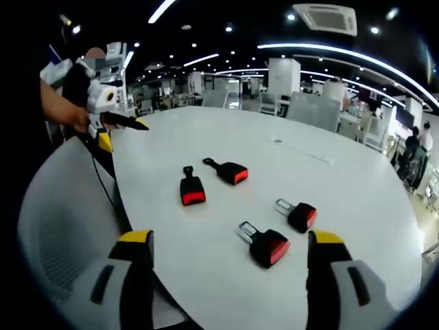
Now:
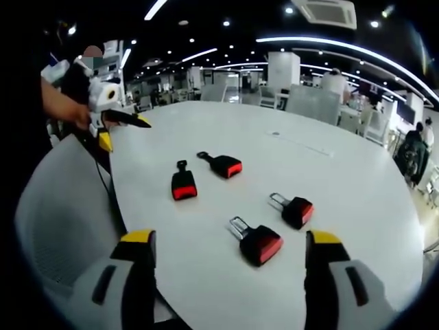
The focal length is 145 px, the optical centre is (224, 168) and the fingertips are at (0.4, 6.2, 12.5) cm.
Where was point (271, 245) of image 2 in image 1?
[280, 247]
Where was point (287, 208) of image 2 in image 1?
[292, 213]
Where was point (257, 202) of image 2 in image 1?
[263, 207]
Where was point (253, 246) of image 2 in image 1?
[263, 249]
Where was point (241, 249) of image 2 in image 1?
[251, 252]
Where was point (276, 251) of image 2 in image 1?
[283, 253]
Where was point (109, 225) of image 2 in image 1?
[112, 228]
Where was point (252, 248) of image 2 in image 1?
[262, 251]
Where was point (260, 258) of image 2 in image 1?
[270, 260]
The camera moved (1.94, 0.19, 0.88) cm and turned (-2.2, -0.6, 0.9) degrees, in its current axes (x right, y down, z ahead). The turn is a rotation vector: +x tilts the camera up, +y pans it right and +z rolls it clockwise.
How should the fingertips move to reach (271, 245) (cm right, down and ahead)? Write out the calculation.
Match in image 1: (280, 247)
Lens distortion: too large to triangulate
Depth: about 16.9 cm
Right of the camera: about 6.5 cm
Down from the camera: about 10.3 cm
From the fingertips = (right, down, depth) - fingertips = (6.5, 10.3, 16.9) - (0.4, 6.2, 12.5) = (6.1, 4.1, 4.4) cm
Would the fingertips close on that exact spot? no
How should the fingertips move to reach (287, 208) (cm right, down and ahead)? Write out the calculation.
Match in image 1: (292, 213)
Lens distortion: too large to triangulate
Depth: about 22.5 cm
Right of the camera: about 10.7 cm
Down from the camera: about 6.9 cm
From the fingertips = (right, down, depth) - fingertips = (10.7, 6.9, 22.5) - (0.4, 6.2, 12.5) = (10.3, 0.7, 10.0) cm
Would the fingertips close on that exact spot? no
